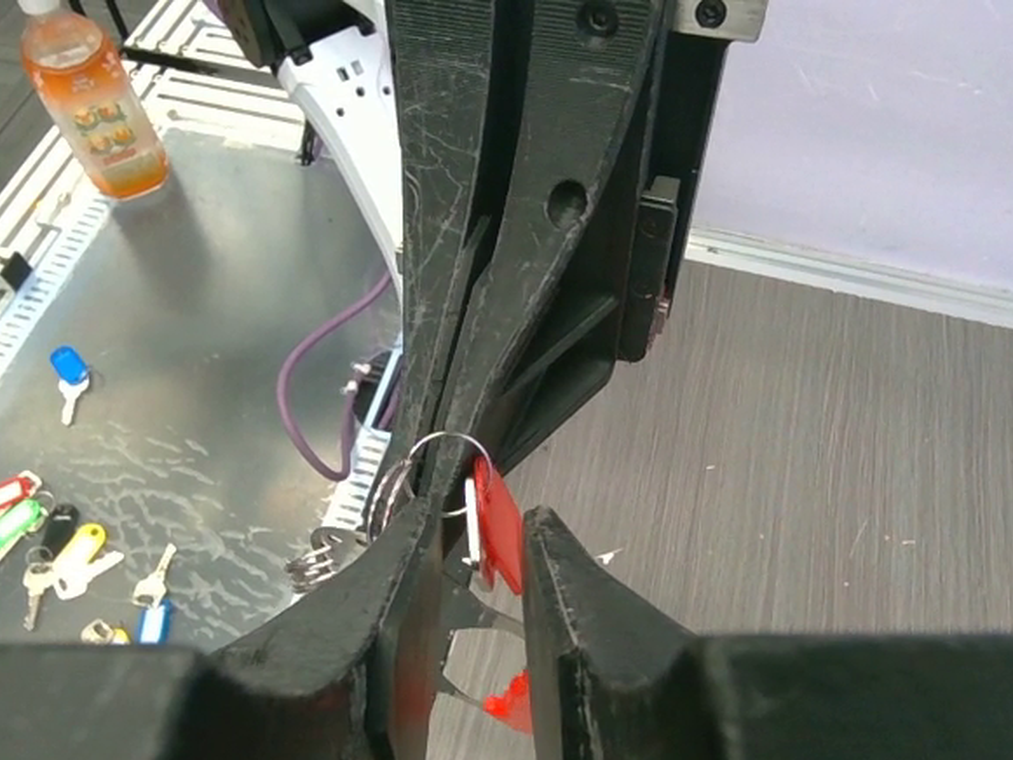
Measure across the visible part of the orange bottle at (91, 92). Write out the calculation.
Actual size: about 7.5 cm
Edges: (51, 112), (126, 75)
Apparent size = sqrt((126 - 51)^2 + (112 - 75)^2) = 84 px
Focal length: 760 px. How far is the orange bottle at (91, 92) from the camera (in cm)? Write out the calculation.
Distance from the camera = focal length * actual size / apparent size = 760 * 7.5 / 84 = 67.9 cm
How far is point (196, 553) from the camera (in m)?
0.600
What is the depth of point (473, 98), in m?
0.147
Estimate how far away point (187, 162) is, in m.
0.802
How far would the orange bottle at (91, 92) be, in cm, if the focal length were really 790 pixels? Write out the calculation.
Distance from the camera = focal length * actual size / apparent size = 790 * 7.5 / 84 = 70.5 cm
